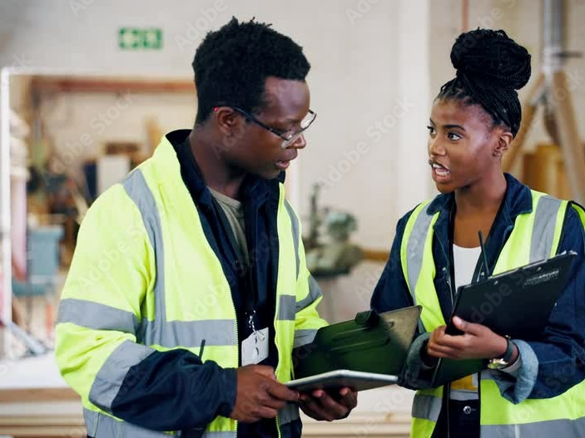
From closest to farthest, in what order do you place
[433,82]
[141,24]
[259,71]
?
1. [259,71]
2. [433,82]
3. [141,24]

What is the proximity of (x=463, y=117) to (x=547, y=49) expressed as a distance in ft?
13.3

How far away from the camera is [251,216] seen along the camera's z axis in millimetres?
1680

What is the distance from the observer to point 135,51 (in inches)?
256

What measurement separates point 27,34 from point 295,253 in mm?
5367

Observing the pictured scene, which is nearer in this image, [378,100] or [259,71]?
[259,71]

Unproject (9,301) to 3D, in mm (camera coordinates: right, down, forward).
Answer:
(-2282, 665, 6739)

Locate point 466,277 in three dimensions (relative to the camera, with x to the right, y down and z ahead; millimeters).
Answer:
(375, 126, 1784)

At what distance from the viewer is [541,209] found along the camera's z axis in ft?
5.83

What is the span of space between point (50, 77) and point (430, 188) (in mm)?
7321

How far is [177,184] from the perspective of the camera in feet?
5.23

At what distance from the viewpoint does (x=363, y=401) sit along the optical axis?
11.0ft

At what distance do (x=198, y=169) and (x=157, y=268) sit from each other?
227 mm

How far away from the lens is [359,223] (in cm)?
669

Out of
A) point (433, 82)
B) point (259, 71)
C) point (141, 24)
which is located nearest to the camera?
point (259, 71)

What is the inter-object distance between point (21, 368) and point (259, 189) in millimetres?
4971

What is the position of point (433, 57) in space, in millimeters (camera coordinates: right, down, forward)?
(929, -1067, 5468)

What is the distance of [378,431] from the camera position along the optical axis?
307cm

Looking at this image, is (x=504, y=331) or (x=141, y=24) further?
(x=141, y=24)

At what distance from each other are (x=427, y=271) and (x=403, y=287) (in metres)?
0.11

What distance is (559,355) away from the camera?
5.42 feet

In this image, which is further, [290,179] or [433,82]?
[290,179]

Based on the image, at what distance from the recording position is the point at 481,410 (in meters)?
1.71
